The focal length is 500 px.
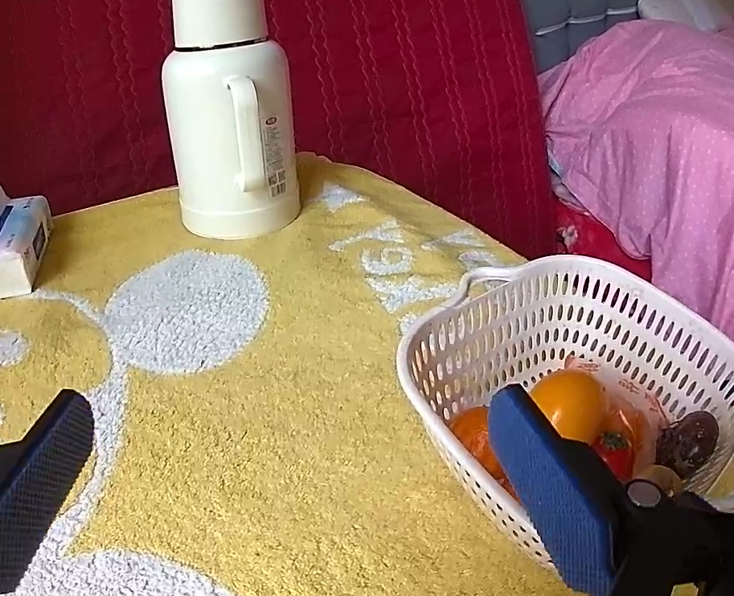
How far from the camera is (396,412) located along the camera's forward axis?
0.945 ft

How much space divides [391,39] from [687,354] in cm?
94.9

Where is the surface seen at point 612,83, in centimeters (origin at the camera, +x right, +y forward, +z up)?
(74.3, 122.5, 59.6)

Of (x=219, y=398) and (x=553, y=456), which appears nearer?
(x=553, y=456)

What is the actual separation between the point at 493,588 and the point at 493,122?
1.10 m

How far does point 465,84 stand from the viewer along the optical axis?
3.500ft

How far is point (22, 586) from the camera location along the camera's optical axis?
0.17 metres

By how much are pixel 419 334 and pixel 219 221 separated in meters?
0.28

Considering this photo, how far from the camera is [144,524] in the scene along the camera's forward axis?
21.5cm

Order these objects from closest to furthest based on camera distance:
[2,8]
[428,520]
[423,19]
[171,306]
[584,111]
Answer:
[428,520] < [171,306] < [2,8] < [423,19] < [584,111]

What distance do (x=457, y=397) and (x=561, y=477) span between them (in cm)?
18.9

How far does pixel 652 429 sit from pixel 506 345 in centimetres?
10.2

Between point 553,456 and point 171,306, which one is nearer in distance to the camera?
point 553,456

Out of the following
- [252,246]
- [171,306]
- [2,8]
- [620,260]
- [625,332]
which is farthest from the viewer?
[620,260]

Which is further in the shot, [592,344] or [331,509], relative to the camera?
[592,344]

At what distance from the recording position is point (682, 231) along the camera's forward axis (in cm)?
93.0

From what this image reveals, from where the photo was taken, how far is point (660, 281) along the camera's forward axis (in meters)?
0.97

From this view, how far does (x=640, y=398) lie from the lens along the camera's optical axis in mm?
226

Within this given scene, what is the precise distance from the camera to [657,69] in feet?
3.62

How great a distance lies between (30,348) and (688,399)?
0.44 meters

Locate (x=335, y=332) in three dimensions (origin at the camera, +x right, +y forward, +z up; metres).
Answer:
(-0.022, 0.348, -0.024)

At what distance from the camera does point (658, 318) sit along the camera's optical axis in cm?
25.4

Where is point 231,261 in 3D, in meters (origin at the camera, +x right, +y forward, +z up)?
(-0.117, 0.416, 0.031)
